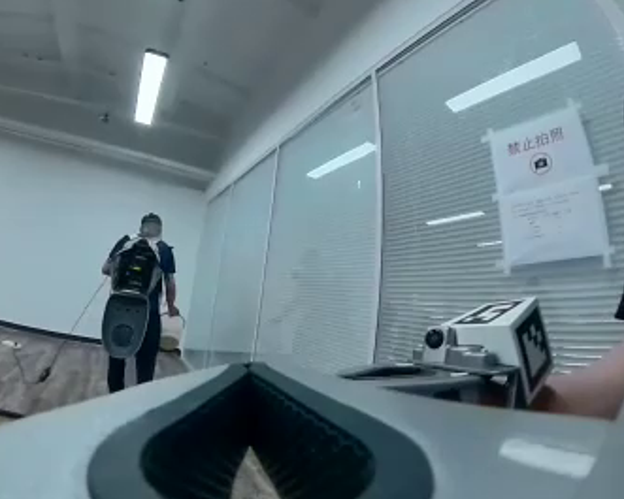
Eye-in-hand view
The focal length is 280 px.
Prompt: dist pixel 251,322 to pixel 16,217? Answer in metres. Format: JSON
Response: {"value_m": 3.52}

Prompt: What's the camera-distance offset of pixel 14,83 beyond pixel 394,149? Answer in metres. Format: JSON
Response: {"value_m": 0.98}

Prompt: How far is pixel 14,83 to pixel 394,149? Answer in metres. Format: JSON
Response: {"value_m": 5.07}

Prompt: How far does pixel 27,240 lie from the point of view of this shot? Answer in metres. Format: JSON
Response: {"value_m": 2.59}

